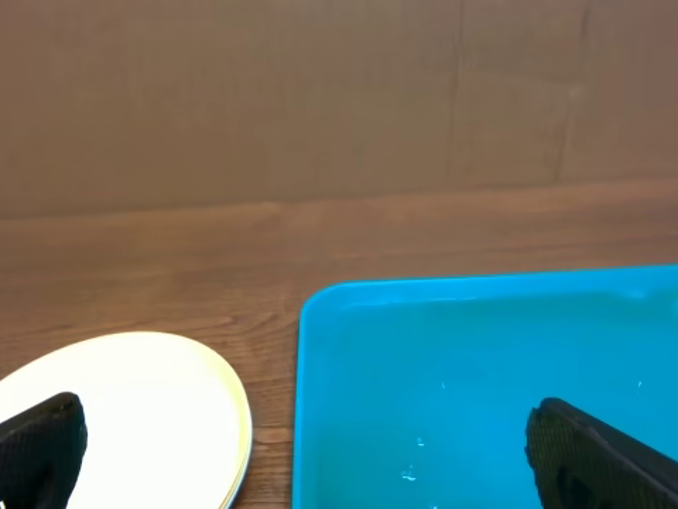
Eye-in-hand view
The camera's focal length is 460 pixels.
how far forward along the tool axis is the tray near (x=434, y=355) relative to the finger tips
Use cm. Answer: 20.4
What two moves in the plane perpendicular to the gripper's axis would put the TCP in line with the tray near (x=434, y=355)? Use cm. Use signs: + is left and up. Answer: [-9.4, -14.5]
